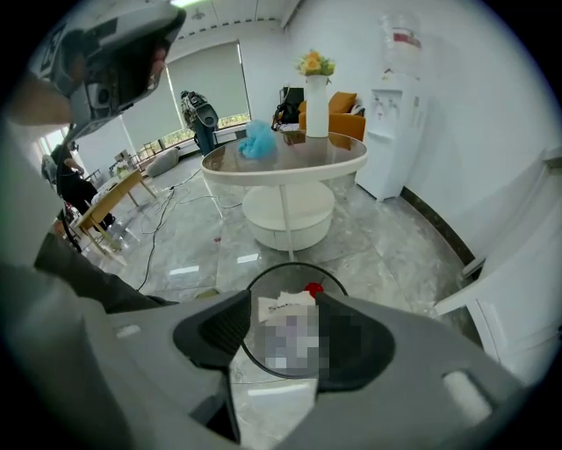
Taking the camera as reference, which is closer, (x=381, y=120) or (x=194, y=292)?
(x=194, y=292)

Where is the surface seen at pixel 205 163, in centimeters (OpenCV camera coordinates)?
(-25.3, -20.7, 37.8)

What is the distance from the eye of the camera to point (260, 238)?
59.7 centimetres

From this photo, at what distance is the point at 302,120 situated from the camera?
38.90 inches

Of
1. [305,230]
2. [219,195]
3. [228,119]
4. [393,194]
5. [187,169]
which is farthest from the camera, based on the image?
[228,119]

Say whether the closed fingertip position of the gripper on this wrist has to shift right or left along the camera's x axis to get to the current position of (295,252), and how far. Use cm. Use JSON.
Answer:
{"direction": "right", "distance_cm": 7.0}

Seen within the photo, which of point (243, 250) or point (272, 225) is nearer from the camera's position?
point (272, 225)

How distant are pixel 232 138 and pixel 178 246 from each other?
3.24 m

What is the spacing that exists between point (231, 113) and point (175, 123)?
4.951ft

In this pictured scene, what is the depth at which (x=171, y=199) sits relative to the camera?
1.19 metres

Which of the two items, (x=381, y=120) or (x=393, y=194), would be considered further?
(x=393, y=194)

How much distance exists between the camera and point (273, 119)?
201.2cm

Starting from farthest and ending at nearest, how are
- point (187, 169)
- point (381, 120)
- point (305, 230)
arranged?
point (187, 169) > point (381, 120) > point (305, 230)

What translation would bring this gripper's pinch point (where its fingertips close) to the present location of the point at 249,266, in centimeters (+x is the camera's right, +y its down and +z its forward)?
(-15.1, 14.4, 50.6)

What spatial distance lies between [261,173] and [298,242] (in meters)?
0.37

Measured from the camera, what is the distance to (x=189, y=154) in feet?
9.19

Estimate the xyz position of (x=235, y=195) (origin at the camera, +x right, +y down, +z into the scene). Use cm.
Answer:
(-40.2, -26.0, 108.8)

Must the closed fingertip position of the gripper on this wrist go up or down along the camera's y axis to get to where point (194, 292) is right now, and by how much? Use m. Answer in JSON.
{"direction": "down", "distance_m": 0.265}

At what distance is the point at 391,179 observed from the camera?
2.467ft

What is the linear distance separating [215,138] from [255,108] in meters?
1.24

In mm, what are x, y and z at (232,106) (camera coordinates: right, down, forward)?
(-1229, -2905, 2474)

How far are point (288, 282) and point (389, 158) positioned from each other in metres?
0.95

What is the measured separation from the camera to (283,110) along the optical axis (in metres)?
1.73

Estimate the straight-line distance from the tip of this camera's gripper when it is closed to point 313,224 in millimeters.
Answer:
415

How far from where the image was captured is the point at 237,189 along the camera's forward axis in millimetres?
1160

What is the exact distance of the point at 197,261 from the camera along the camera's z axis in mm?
648

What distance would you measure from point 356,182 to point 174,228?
5.104 feet
